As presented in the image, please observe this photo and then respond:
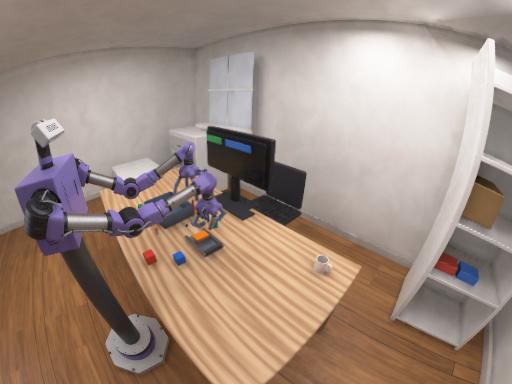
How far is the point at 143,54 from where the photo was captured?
114.72 inches

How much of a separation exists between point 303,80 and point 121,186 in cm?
228.2

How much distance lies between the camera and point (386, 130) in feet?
6.032

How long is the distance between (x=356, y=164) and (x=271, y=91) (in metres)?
1.491

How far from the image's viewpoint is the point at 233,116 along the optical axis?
3034 millimetres

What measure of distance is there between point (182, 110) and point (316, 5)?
10.711ft

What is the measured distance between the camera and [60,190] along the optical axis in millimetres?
536

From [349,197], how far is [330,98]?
3.855 ft

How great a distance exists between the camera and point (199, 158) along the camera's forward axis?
3047 mm

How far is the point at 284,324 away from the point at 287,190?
60.07 inches

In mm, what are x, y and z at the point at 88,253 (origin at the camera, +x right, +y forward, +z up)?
(-803, 777, -295)

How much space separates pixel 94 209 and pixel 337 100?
3.846 meters

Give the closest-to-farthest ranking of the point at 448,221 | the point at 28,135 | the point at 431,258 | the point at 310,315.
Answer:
the point at 310,315
the point at 448,221
the point at 431,258
the point at 28,135

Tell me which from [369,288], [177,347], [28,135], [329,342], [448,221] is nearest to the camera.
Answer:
[448,221]

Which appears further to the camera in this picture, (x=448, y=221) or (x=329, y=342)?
(x=329, y=342)

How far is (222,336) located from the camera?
731 millimetres

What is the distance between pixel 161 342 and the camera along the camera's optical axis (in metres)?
1.205

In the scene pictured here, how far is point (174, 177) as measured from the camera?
85.52 inches

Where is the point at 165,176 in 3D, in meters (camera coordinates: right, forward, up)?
(-0.987, 2.190, 0.169)

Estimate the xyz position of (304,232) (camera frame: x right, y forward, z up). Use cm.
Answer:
(61.8, 264.9, -51.6)

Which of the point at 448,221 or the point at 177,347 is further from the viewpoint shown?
the point at 177,347

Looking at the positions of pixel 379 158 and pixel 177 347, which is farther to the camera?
pixel 379 158

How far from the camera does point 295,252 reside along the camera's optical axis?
123.1cm
